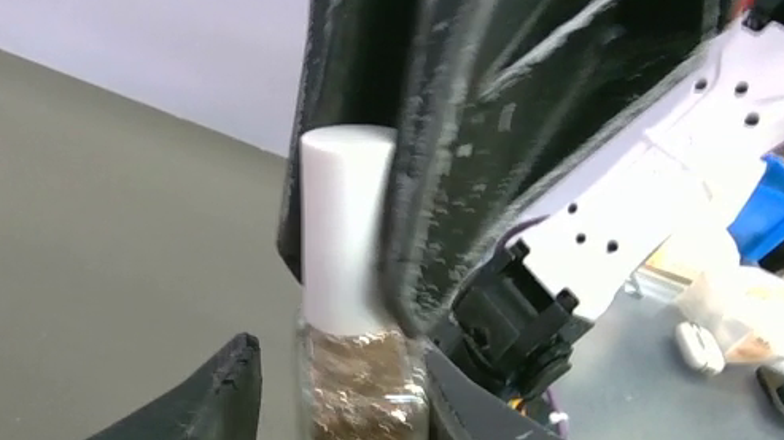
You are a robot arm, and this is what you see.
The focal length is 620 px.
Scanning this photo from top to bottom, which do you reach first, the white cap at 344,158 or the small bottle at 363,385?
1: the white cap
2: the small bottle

1

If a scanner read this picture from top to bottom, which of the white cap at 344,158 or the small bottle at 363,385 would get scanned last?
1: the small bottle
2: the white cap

1

